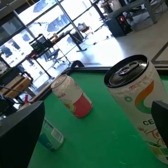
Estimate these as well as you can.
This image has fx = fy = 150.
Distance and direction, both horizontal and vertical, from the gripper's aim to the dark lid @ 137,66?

42 millimetres right, 16 millimetres up

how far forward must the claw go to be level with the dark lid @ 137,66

63 millimetres

